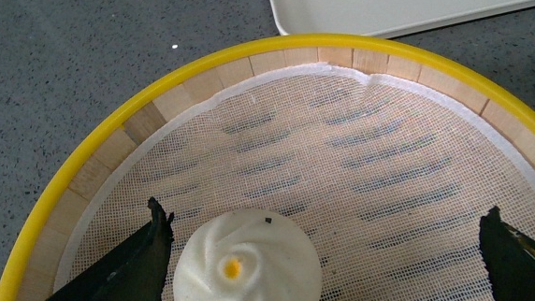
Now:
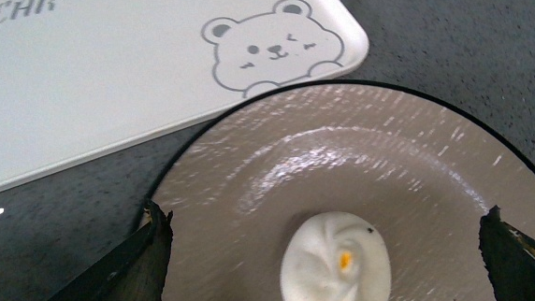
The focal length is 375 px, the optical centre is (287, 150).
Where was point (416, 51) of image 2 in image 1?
out of view
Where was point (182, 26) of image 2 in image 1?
out of view
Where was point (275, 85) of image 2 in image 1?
out of view
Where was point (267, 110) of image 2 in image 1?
out of view
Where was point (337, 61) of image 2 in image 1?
out of view
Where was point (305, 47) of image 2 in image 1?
out of view
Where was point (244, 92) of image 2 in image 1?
out of view
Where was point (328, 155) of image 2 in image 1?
out of view
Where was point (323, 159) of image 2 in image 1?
out of view
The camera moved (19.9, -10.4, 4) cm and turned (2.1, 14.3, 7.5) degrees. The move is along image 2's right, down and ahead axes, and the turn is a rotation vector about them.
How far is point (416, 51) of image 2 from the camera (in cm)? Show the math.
Same point in image 1: out of view, so can't triangulate
Estimated depth ≈ 30.8 cm
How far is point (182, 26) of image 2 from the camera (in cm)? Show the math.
Same point in image 1: out of view, so can't triangulate
Estimated depth ≈ 33.3 cm
